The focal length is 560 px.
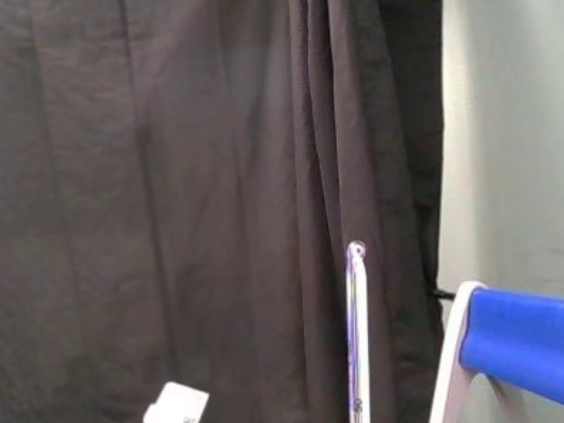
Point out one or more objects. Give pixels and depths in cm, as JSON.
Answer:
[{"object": "dark curtain", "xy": [80, 180], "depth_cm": 119.6}]

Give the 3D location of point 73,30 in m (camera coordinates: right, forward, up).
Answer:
(-0.429, 1.212, 0.373)

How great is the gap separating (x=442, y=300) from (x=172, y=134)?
0.69 metres

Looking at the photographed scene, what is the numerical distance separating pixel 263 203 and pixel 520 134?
0.53 m

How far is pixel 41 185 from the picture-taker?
1.20 metres

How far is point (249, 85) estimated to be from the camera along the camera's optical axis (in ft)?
3.91

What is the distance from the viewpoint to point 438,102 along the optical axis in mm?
1187

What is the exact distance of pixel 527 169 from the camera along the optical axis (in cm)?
102.3

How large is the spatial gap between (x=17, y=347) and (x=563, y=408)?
3.532 feet

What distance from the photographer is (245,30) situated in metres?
1.20

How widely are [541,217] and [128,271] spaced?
2.701 ft

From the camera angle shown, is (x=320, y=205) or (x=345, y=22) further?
(x=320, y=205)

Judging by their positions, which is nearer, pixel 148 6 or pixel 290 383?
pixel 290 383

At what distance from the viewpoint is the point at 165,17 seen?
3.953 feet

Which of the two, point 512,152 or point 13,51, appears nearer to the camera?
point 512,152

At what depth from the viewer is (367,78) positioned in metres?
0.92

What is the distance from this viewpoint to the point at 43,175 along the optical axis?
120.0 centimetres

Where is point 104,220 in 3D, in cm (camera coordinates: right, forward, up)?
(-36.6, 119.0, -2.1)
